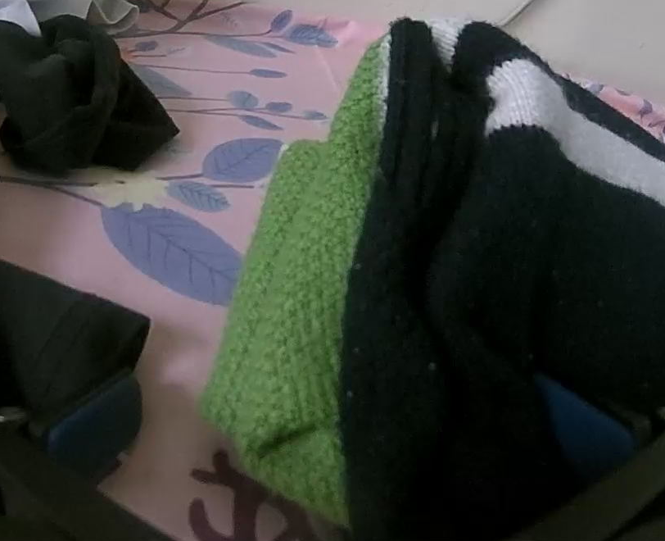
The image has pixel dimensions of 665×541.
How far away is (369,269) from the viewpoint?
11.5cm

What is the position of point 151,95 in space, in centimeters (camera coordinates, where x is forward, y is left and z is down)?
(26.1, 8.3, -7.9)

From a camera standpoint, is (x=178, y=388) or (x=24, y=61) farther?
(x=24, y=61)

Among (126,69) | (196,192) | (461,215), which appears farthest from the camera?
(126,69)

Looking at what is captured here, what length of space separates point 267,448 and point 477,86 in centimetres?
9.2

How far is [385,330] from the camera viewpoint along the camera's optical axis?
0.11 meters

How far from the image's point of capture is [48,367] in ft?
0.45

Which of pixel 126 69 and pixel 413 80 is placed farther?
pixel 126 69

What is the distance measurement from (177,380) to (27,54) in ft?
0.49

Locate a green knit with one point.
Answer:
[300,278]

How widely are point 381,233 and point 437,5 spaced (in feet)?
1.36

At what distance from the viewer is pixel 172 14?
0.40 metres

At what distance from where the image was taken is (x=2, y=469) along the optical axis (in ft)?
0.25

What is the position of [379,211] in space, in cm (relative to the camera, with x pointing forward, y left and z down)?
(11.6, -0.9, -1.1)

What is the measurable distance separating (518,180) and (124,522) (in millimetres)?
93

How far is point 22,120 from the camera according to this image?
198 millimetres

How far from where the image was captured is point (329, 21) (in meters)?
0.45

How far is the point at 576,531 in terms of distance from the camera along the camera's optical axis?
0.07m
